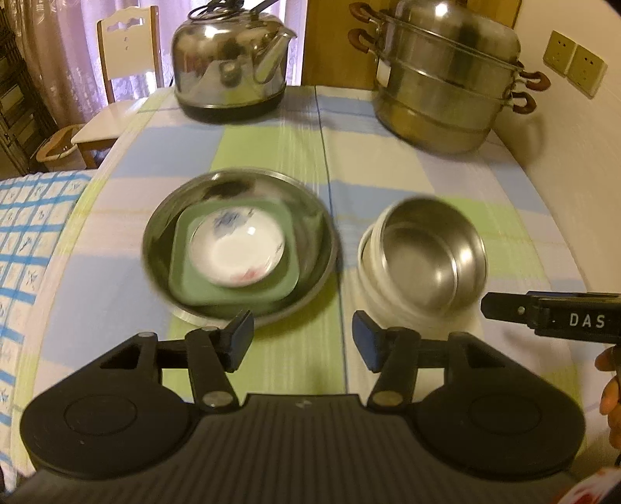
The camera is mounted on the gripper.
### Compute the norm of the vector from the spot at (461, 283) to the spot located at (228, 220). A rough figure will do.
263 millimetres.

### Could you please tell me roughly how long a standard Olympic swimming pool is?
A standard Olympic swimming pool is 50 metres long.

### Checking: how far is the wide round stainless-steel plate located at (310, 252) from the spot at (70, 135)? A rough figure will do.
1918 millimetres.

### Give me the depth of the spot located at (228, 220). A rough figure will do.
330 millimetres.

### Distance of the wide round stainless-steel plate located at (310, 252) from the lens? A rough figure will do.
312 millimetres.

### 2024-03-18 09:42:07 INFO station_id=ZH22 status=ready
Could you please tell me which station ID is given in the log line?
The station ID given in the log line is ZH22.

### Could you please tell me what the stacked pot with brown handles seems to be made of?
Its body seems to be made of shiny metal, probably stainless steel.

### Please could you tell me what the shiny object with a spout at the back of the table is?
A kettle

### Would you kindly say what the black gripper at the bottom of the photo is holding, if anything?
The gripper does not appear to be holding anything.

